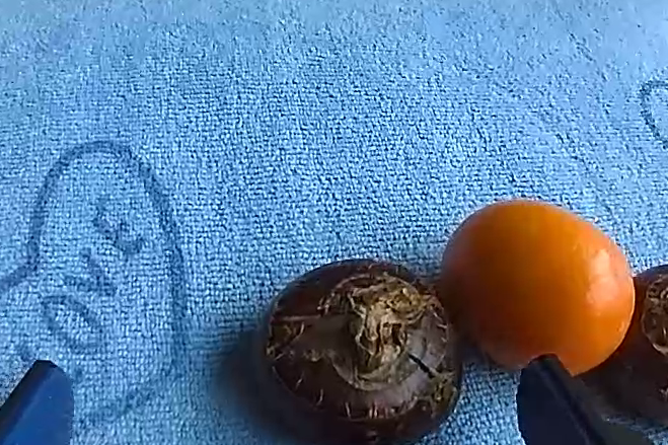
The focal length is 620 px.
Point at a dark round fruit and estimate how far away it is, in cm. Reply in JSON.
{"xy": [360, 350], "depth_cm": 11.0}
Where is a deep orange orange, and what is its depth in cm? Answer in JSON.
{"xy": [534, 282], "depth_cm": 11.6}
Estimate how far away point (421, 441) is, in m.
0.122
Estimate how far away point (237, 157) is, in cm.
16.4
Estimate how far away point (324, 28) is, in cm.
20.2
